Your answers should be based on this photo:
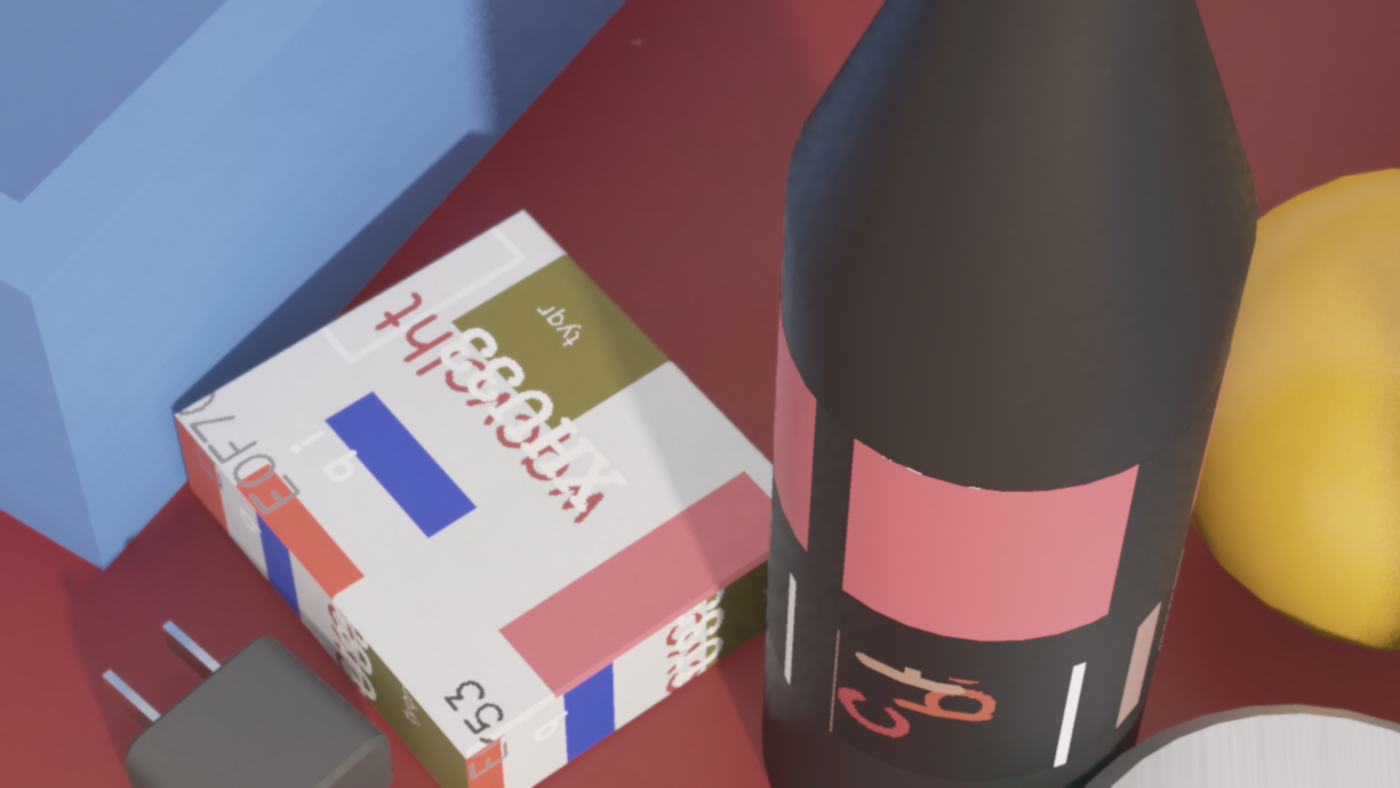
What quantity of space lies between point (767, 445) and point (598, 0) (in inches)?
4.06

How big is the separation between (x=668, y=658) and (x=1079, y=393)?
13.9 centimetres

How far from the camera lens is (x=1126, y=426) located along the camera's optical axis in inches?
15.43

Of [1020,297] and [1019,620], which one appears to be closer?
[1020,297]

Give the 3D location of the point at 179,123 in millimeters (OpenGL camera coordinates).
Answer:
(-81, 42, -487)

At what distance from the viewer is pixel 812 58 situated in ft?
1.960

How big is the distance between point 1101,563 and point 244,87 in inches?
6.43

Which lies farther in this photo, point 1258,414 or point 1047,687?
point 1258,414

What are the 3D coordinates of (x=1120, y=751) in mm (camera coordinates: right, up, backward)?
(64, -54, -476)

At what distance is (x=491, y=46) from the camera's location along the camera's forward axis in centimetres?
56.4

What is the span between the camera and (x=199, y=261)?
50.7 cm

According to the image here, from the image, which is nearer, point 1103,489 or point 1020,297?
point 1020,297

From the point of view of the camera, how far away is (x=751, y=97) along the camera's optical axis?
59.1 centimetres

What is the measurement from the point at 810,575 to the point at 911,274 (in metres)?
0.074

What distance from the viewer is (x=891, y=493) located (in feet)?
1.335

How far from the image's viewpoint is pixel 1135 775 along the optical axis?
0.466 m

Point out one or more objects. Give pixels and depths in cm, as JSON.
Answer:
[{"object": "box", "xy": [493, 507], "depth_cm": 50.8}]

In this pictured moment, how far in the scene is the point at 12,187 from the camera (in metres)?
0.573
